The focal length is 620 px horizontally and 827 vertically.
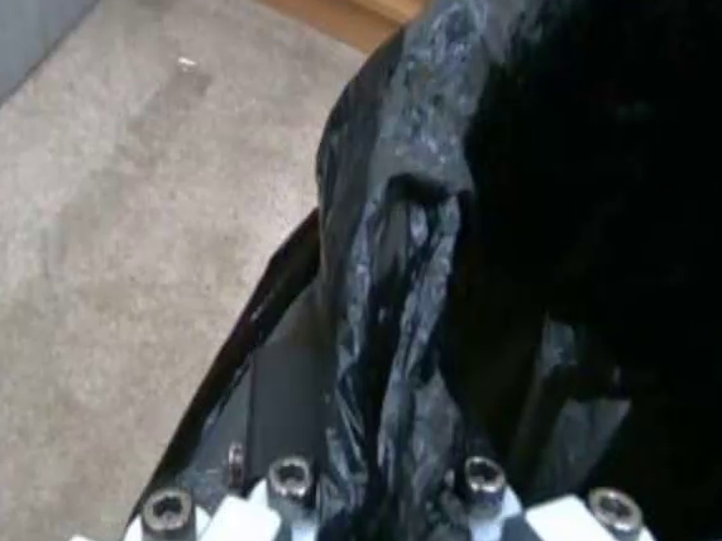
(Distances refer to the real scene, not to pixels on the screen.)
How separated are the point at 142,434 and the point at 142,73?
0.402 meters

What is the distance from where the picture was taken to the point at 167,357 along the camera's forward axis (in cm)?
52.4

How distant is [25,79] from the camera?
662 mm

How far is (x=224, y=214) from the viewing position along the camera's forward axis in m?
0.654

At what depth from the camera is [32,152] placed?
608mm

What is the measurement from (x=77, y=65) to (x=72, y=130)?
9.8 centimetres

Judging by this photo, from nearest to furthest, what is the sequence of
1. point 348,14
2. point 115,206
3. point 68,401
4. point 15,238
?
point 68,401 → point 15,238 → point 115,206 → point 348,14

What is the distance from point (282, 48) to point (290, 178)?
9.05 inches

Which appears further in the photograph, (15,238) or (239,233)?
(239,233)

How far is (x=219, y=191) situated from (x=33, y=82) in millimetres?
230

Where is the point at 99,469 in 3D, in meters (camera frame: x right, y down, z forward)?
(-0.197, 0.112, 0.443)

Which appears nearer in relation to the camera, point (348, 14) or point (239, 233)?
point (239, 233)

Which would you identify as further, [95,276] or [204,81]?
[204,81]

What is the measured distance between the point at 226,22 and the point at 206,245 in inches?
14.37

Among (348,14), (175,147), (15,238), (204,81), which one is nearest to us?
(15,238)

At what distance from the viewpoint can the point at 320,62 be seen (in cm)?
90.6

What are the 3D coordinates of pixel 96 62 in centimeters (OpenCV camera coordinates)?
(-31.8, -18.8, 72.9)

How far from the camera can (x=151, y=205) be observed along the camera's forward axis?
62.3cm

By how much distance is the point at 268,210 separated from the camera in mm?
681

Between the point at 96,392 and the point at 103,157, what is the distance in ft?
0.782

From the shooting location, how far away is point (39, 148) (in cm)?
61.5

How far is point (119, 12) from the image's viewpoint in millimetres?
810

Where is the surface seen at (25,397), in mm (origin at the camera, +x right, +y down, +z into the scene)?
(-262, 74, 454)
